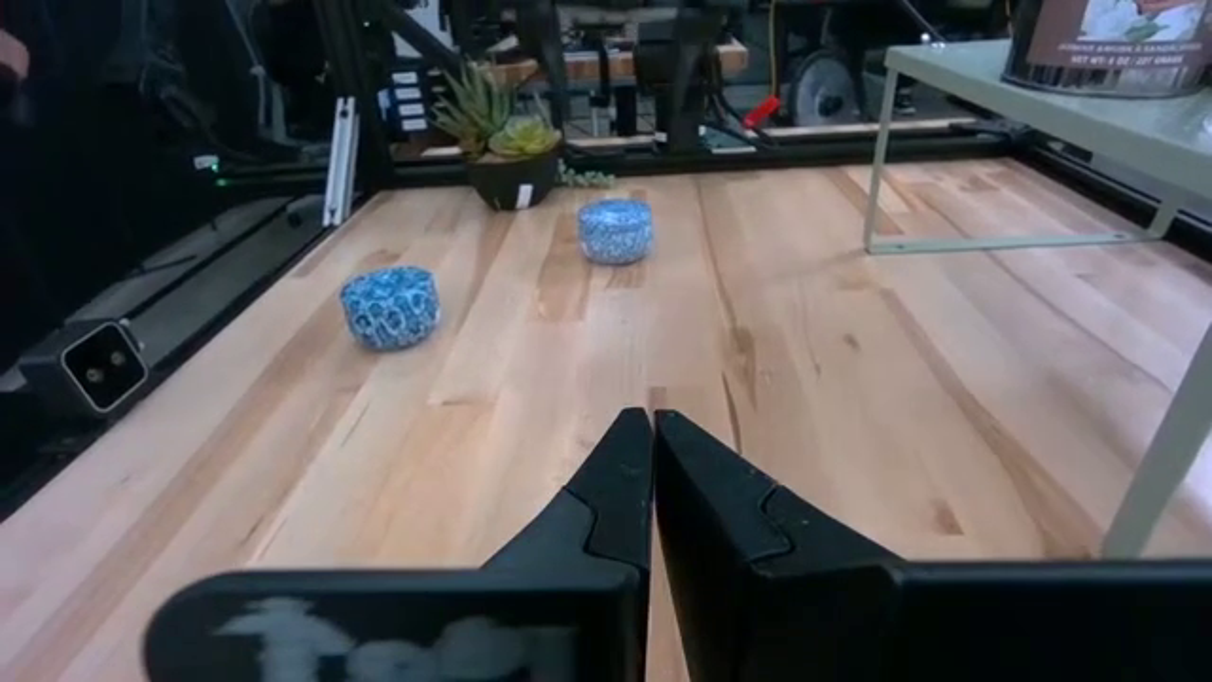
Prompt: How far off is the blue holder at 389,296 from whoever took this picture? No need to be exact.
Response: 40 centimeters

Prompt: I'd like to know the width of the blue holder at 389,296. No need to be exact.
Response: 6 centimeters

